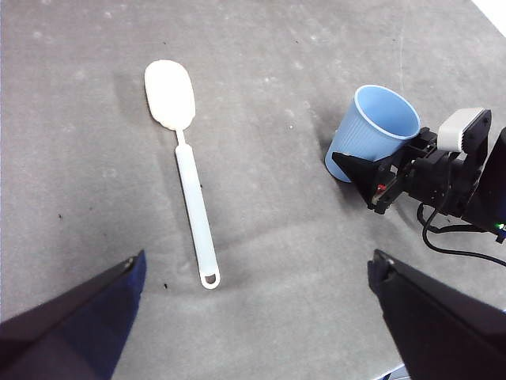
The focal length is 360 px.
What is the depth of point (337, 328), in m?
0.38
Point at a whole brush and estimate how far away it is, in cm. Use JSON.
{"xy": [194, 199], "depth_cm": 39.0}
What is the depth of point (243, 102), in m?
0.51
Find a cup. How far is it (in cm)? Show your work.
Pixel: (371, 131)
Opposite edges: (340, 122), (396, 150)
Size in pixels = √((396 - 340)² + (150 - 122)²) = 63 px
Physical size ≈ 7.2 cm
Depth = focal length · physical size / size in pixels = 360 · 7.2 / 63 = 41.1 cm
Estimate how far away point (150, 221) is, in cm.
37.8
